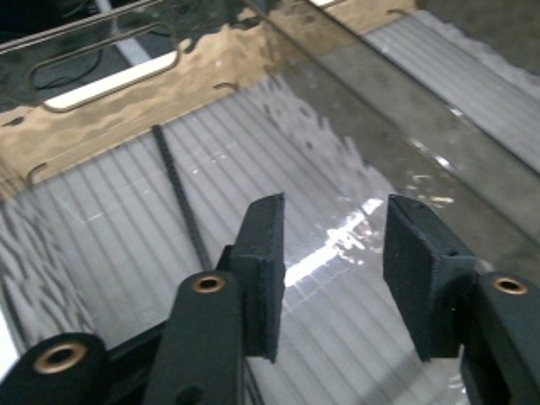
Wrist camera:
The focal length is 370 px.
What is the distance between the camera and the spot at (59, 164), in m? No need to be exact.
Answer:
0.24 meters
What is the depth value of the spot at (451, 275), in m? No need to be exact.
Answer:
0.07 meters
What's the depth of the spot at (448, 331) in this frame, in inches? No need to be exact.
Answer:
3 inches
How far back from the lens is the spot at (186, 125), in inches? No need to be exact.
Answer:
10 inches
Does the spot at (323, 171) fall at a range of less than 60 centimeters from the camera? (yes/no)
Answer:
yes
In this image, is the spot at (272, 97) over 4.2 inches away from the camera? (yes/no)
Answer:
yes
